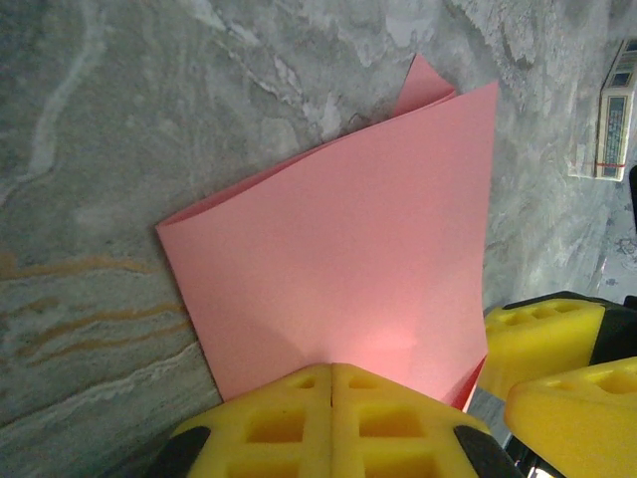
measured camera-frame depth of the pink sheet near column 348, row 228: 85 mm
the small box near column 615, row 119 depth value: 275 mm
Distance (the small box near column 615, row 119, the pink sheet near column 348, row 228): 290 mm
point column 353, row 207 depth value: 85 mm
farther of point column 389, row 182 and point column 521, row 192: point column 521, row 192
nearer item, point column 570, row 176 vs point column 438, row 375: point column 438, row 375
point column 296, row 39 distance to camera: 66 mm
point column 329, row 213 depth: 80 mm
